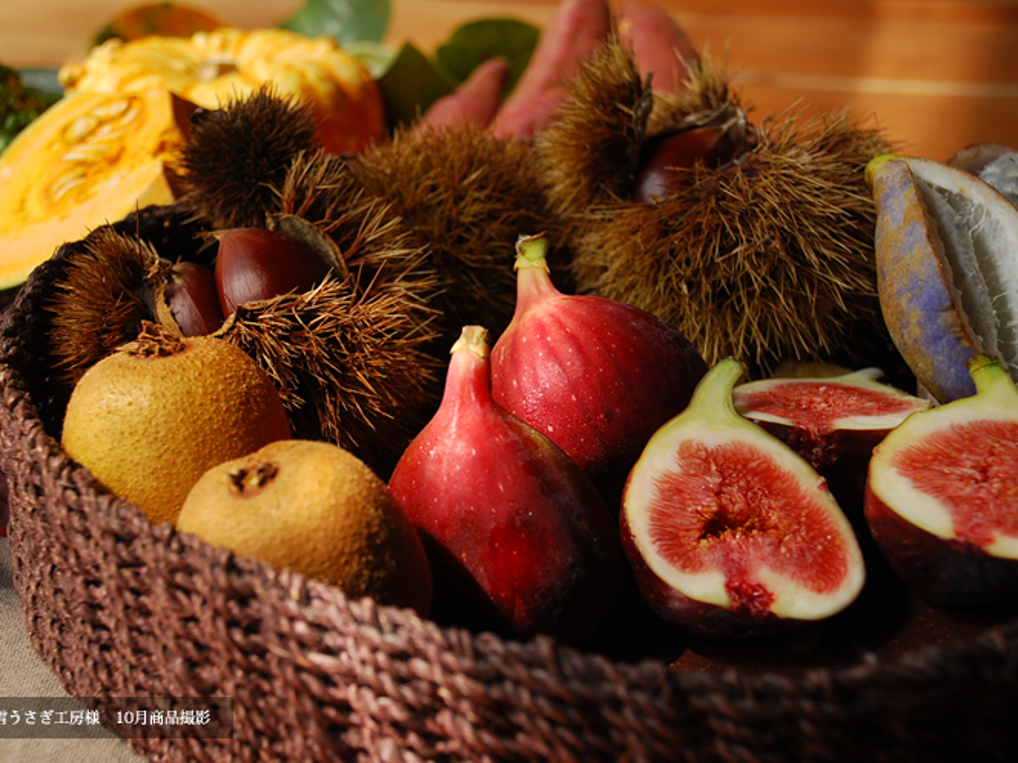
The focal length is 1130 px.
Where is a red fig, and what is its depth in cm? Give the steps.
Position in the image: (505, 516)
Edges: (453, 347), (570, 642)
Apparent span = √((570 − 453)² + (642 − 347)²) = 317 px
Physical span ≈ 7.3 cm
Depth = focal length × physical span ÷ apparent span = 1130 × 7.3 ÷ 317 = 26.0 cm
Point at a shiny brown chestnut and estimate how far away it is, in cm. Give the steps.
Position in the image: (264, 266)
Edges: (215, 269), (327, 263)
Apparent span = √((327 − 215)² + (269 − 263)²) = 112 px
Physical span ≈ 3.2 cm
Depth = focal length × physical span ÷ apparent span = 1130 × 3.2 ÷ 112 = 32.3 cm
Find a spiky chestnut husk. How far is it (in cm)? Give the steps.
Position in the image: (725, 221)
Edges: (556, 123), (888, 338)
Apparent span = √((888 − 556)² + (338 − 123)²) = 396 px
Physical span ≈ 12.5 cm
Depth = focal length × physical span ÷ apparent span = 1130 × 12.5 ÷ 396 = 35.7 cm
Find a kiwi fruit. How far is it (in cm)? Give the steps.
Position in the image: (312, 521)
Edges: (201, 478), (429, 567)
Apparent span = √((429 − 201)² + (567 − 478)²) = 245 px
Physical span ≈ 5.1 cm
Depth = focal length × physical span ÷ apparent span = 1130 × 5.1 ÷ 245 = 23.5 cm
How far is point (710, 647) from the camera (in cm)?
27.4
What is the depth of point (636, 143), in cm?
37.8
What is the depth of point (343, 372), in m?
0.32
